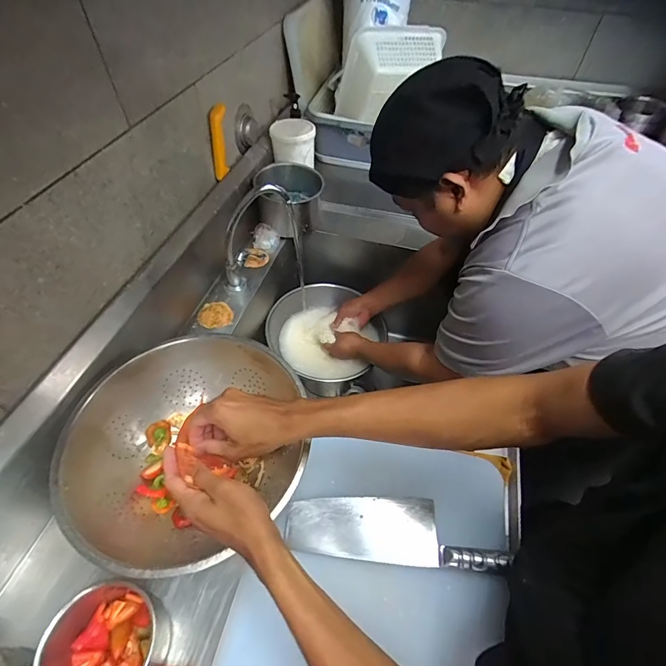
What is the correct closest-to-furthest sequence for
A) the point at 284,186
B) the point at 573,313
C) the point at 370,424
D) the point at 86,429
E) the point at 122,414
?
the point at 370,424 → the point at 573,313 → the point at 86,429 → the point at 122,414 → the point at 284,186

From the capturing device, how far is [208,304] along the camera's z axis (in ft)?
2.666

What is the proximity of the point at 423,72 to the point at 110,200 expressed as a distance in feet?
1.623

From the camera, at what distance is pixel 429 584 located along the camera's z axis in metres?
0.481

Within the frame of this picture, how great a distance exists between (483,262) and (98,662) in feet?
2.229

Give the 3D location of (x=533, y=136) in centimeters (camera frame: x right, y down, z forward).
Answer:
(26.4, -25.9, 48.3)

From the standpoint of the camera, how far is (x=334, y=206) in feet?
3.361

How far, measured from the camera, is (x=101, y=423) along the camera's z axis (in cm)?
54.5

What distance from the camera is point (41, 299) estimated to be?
49.4 cm

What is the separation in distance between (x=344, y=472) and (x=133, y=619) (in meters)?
0.324

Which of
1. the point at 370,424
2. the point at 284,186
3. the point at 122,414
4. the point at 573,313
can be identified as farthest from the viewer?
the point at 284,186

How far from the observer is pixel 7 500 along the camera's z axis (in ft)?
1.875

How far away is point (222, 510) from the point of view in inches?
14.25

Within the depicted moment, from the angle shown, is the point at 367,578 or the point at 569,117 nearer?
the point at 367,578

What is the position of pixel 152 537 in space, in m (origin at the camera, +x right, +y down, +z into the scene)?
(-0.243, 0.275, 0.496)

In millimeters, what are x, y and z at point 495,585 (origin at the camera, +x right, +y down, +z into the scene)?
(212, 329, 479)

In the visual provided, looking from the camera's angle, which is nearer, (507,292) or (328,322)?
(507,292)

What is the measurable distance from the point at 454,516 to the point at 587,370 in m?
0.323

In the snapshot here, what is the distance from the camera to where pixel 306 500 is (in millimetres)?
541

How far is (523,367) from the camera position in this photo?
54.6 cm

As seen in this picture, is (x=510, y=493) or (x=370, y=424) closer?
(x=370, y=424)

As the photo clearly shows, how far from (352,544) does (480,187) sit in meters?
0.528

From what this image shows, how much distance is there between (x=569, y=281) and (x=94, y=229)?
65.8cm
